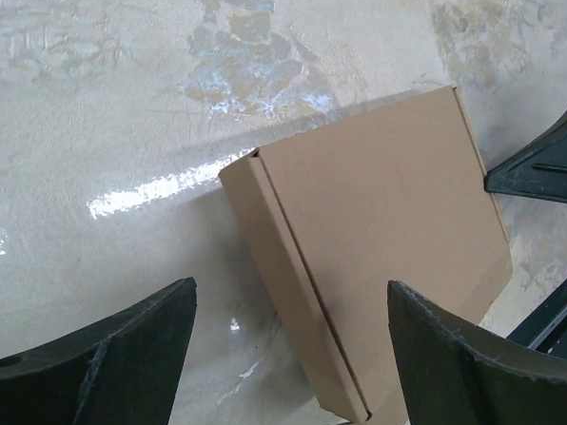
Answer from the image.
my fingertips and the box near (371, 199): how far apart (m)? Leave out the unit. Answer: 0.075
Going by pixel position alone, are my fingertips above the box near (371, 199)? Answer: no
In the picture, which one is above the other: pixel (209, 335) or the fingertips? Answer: the fingertips
